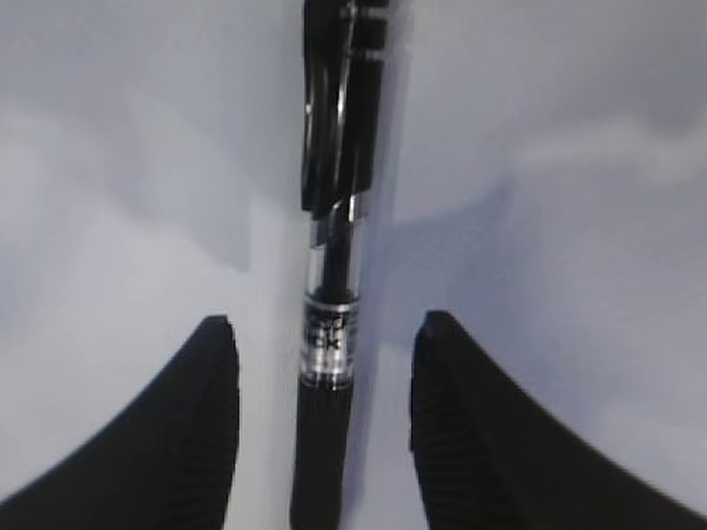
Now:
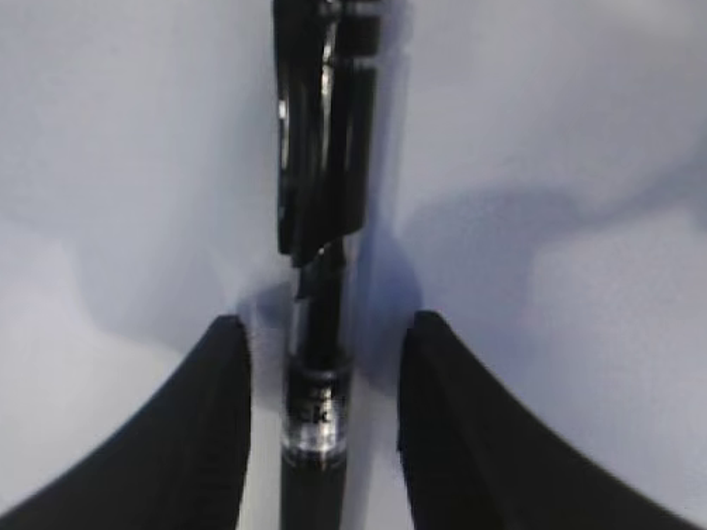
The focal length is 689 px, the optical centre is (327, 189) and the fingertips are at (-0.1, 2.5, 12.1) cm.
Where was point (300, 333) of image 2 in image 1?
[316, 275]
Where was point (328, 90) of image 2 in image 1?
[345, 77]
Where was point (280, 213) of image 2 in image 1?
[304, 178]
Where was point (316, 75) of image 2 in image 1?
[336, 64]
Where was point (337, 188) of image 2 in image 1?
[349, 156]
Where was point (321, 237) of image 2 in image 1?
[336, 196]
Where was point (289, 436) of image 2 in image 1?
[306, 360]
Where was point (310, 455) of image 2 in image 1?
[323, 377]
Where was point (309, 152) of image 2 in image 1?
[328, 127]
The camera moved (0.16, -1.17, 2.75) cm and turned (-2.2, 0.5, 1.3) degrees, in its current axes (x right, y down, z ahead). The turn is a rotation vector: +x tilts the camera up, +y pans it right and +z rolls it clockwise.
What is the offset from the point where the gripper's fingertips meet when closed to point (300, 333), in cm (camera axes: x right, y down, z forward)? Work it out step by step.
Same point in image 1: (316, 275)
Lens distortion: small
Without the rotation = (316, 275) rotated by (2.2, -0.5, -1.3) degrees = (312, 249)
Parallax in y = 249 - 333 = -84 px
Pixels from centre = 249 - 189 = 60 px
Depth = (focal length * move down - pixels from centre * move ahead) / parallax = (689 * (-1.17) - 60 * 2.75) / (-84) = (-806.13 - 165) / (-84) = -971.13 / (-84) = 11.6 cm
Right of the camera = (x - centre x) * depth / focal length = (300 - 327) * 11.6 / 689 = -0.5 cm
Down from the camera = (y - centre y) * depth / focal length = (333 - 189) * 11.6 / 689 = 2.4 cm
From the fingertips = (right, down, depth) - fingertips = (-0.5, 2.4, 11.6) - (-0.1, 2.5, 12.1) = (-0.4, -0.1, -0.5) cm
Between the fingers? yes
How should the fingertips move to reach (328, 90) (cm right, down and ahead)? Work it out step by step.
Same point in image 1: (345, 77)
Lens distortion: small
Without the rotation = (345, 77) rotated by (2.2, -0.5, -1.3) degrees = (336, 49)
Parallax in y = 49 - 90 = -41 px
Pixels from centre = 49 - 189 = -140 px
Depth = (focal length * move down - pixels from centre * move ahead) / parallax = (689 * (-1.17) - (-140) * 2.75) / (-41) = (-806.13 - (-385)) / (-41) = -421.13 / (-41) = 10.3 cm
Right of the camera = (x - centre x) * depth / focal length = (328 - 327) * 10.3 / 689 = 0.0 cm
Down from the camera = (y - centre y) * depth / focal length = (90 - 189) * 10.3 / 689 = -1.5 cm
From the fingertips = (right, down, depth) - fingertips = (0.0, -1.5, 10.3) - (-0.1, 2.5, 12.1) = (0.1, -4.0, -1.8) cm
Between the fingers? no
